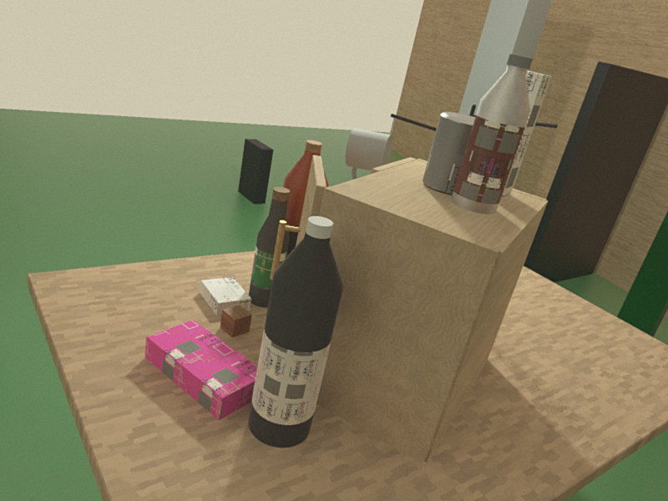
[INFO] the box located at (224, 294) depth: 98.5 centimetres
[INFO] range to the can located at (447, 151): 76.6 centimetres
[INFO] the bottle located at (296, 339) distance from viewpoint: 63.8 centimetres
[INFO] point (445, 238) vs point (208, 366) nearer: point (445, 238)
[INFO] lens-to-point (98, 374) distance: 76.5 centimetres
[INFO] point (309, 159) range from camera: 99.3 centimetres
